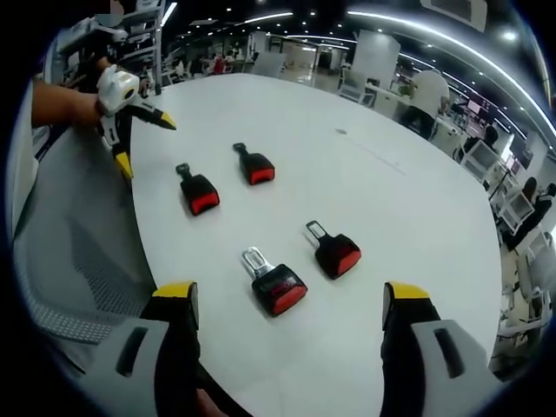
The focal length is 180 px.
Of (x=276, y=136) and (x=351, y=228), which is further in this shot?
(x=276, y=136)

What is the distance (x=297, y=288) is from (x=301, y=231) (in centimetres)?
10.3

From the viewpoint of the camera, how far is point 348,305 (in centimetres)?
20.2

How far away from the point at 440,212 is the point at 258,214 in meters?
0.493

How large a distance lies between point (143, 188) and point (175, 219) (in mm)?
129

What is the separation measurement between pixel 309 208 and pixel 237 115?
1.578 ft

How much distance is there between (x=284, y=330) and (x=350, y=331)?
0.081m

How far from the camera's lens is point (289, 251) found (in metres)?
0.250

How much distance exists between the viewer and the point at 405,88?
263.8cm

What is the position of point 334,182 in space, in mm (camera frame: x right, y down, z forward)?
(111, -58, 384)

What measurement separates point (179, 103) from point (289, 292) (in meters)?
0.946

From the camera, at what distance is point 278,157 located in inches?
16.58

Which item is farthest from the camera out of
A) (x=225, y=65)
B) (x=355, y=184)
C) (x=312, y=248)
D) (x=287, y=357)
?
(x=225, y=65)

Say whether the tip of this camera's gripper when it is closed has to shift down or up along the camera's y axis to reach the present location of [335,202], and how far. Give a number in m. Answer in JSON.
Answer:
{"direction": "up", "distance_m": 0.073}

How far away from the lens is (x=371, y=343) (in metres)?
0.164

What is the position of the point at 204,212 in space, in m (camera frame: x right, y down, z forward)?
(-0.127, 0.006, 0.278)

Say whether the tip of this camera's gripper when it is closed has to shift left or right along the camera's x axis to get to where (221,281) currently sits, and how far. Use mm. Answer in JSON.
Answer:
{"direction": "left", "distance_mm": 79}

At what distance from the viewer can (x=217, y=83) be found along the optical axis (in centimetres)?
101.1

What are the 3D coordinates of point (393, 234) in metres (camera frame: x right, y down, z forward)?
(0.204, 0.047, 0.299)

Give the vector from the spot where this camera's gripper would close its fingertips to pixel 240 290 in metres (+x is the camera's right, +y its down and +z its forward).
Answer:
(-0.056, 0.036, 0.075)

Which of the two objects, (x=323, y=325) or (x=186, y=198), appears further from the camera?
(x=186, y=198)

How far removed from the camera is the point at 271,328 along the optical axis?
0.173 meters

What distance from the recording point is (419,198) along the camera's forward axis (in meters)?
0.408

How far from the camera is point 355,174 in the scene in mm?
425

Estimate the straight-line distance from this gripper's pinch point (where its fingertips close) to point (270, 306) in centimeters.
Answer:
6.9

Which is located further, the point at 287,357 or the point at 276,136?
the point at 276,136

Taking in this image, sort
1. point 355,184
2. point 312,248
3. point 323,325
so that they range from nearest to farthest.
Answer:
point 323,325 < point 312,248 < point 355,184
